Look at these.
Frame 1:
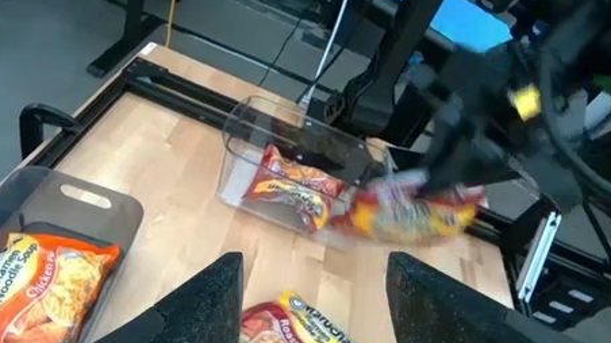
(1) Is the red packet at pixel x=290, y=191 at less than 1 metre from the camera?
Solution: Yes
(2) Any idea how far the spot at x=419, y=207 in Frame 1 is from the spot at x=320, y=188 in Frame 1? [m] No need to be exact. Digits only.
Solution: 0.26
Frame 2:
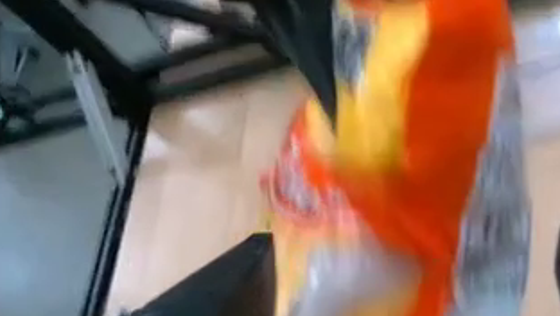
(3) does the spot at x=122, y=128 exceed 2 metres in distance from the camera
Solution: No
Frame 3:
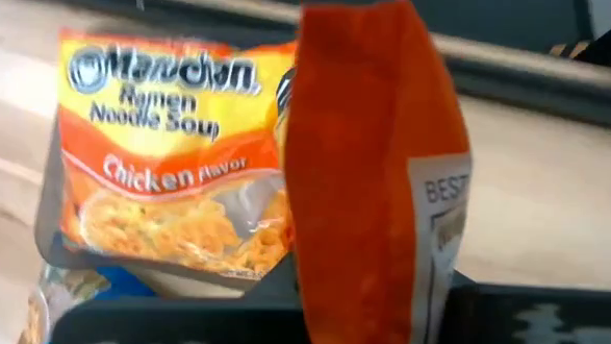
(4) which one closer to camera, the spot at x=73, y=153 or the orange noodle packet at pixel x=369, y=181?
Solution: orange noodle packet at pixel x=369, y=181
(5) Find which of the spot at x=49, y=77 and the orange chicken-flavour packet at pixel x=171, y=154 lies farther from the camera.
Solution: spot at x=49, y=77
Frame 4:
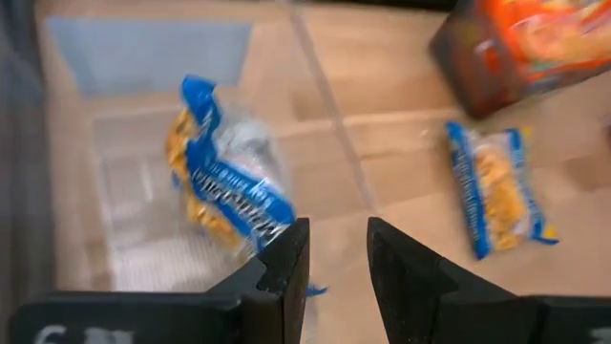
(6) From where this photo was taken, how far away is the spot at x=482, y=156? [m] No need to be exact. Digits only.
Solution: 0.30
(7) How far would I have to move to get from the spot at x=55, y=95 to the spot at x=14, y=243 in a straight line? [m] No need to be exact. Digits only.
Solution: 0.11
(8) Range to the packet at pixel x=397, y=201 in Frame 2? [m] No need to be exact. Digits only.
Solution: 0.10
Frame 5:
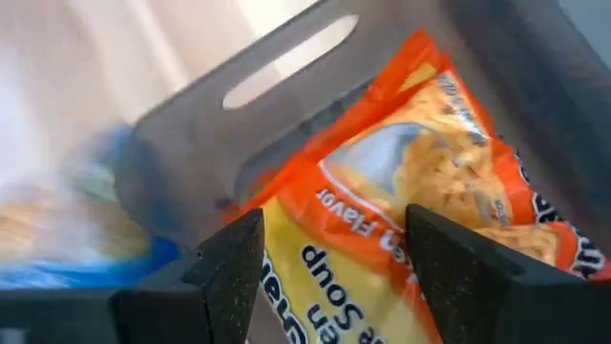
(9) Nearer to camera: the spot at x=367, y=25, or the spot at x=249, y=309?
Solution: spot at x=249, y=309
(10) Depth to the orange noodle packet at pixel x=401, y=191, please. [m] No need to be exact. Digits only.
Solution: 0.10
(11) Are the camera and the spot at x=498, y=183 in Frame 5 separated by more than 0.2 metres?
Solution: No
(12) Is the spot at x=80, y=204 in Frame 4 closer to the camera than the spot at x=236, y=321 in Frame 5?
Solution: No
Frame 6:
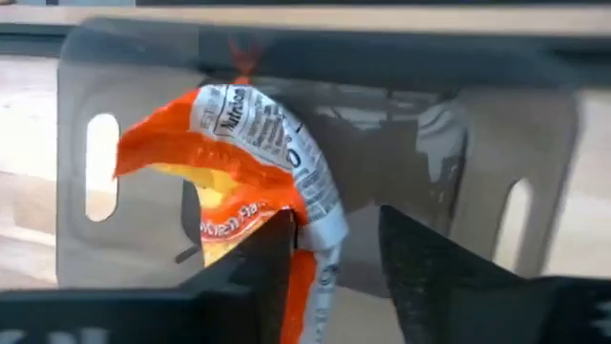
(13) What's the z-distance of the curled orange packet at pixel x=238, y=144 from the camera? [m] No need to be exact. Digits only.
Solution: 0.11
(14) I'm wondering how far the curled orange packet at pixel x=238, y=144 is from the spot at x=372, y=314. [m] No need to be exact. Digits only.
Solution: 0.15
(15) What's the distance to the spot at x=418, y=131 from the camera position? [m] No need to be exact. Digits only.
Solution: 0.17
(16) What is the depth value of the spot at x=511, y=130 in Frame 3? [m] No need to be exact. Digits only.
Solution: 0.21
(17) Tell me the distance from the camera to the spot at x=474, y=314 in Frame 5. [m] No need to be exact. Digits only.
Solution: 0.07
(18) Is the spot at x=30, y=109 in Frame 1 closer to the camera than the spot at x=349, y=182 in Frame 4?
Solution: No
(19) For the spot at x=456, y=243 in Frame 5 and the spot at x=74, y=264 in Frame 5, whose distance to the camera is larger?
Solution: spot at x=74, y=264 in Frame 5
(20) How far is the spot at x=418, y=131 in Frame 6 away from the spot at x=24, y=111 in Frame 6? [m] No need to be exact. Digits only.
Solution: 0.31
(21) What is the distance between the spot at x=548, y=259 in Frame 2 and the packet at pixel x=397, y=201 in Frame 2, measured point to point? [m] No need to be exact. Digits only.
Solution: 0.36
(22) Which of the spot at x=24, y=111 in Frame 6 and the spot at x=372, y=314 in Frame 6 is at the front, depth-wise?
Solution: spot at x=372, y=314 in Frame 6
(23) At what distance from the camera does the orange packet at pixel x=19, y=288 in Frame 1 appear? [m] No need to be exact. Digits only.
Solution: 0.38
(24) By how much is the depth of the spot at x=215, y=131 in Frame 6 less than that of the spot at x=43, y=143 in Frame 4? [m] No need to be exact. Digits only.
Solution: 0.10
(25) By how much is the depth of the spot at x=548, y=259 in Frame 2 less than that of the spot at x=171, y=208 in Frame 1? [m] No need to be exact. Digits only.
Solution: 0.17
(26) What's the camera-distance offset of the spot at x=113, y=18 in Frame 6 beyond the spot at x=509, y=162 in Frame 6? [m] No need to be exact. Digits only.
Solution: 0.04
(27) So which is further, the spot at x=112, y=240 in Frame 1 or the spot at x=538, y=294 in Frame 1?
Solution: spot at x=538, y=294 in Frame 1
